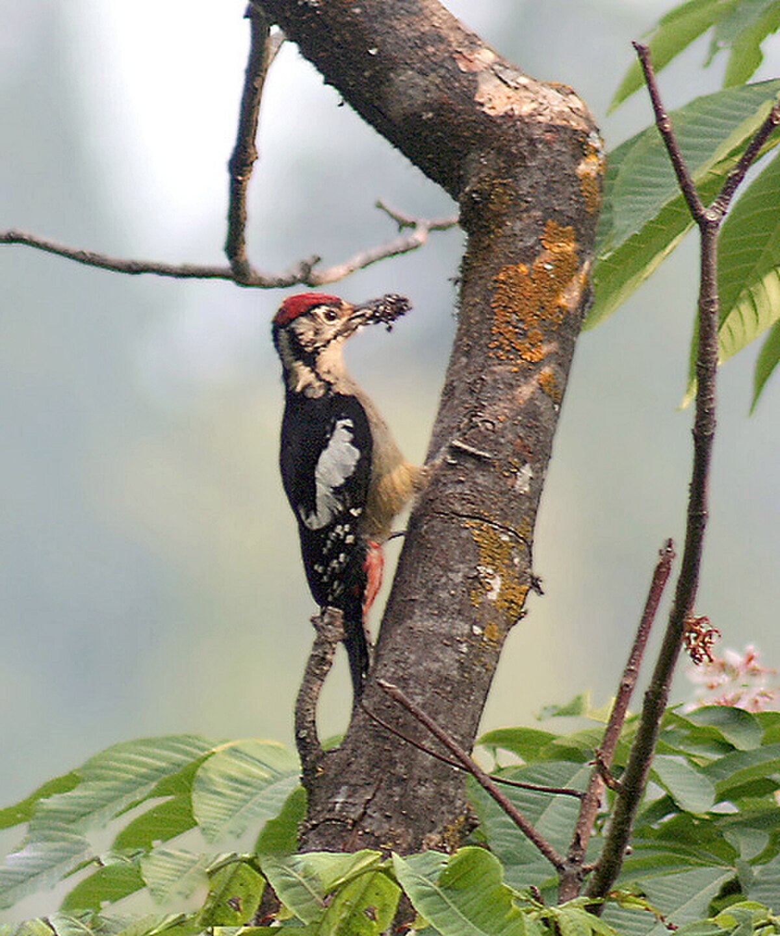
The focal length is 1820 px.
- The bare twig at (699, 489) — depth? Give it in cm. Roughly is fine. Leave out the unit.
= 72
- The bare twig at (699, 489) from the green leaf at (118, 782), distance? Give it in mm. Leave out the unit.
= 327
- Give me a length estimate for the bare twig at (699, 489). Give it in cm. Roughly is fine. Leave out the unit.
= 35
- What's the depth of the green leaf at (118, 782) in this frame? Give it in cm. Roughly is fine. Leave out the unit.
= 87
